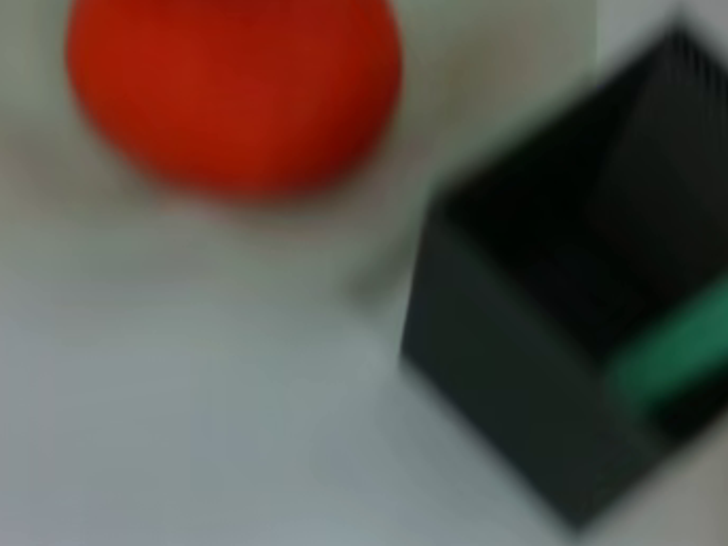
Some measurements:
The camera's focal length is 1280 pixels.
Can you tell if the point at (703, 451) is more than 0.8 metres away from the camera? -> no
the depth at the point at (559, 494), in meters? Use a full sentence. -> In camera coordinates, the point at (559, 494) has a depth of 0.310 metres.
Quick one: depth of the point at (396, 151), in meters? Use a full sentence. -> From where the picture was taken, the point at (396, 151) is about 0.359 metres away.
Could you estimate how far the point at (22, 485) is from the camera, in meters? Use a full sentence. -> In camera coordinates, the point at (22, 485) has a depth of 0.328 metres.
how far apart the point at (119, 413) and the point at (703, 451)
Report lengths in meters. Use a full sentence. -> The 3D distance between the point at (119, 413) and the point at (703, 451) comes to 0.153 metres.
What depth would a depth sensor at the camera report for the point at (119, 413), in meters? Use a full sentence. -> The point at (119, 413) sits 0.334 metres from the camera.
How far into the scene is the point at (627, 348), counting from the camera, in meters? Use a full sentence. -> The depth of the point at (627, 348) is 0.340 metres.
